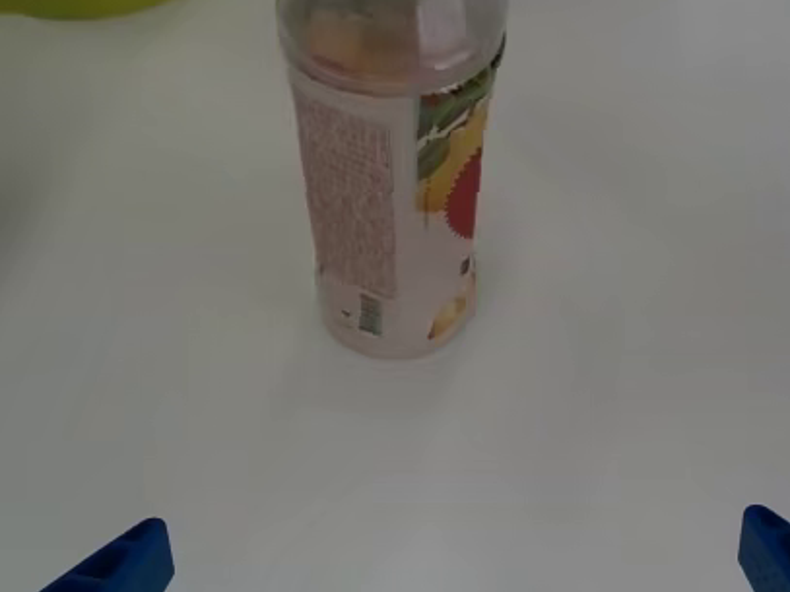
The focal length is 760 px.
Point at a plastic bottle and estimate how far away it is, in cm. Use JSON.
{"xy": [393, 30], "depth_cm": 20.0}
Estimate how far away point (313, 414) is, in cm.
31.0
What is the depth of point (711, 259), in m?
0.36
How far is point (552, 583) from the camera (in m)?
0.28
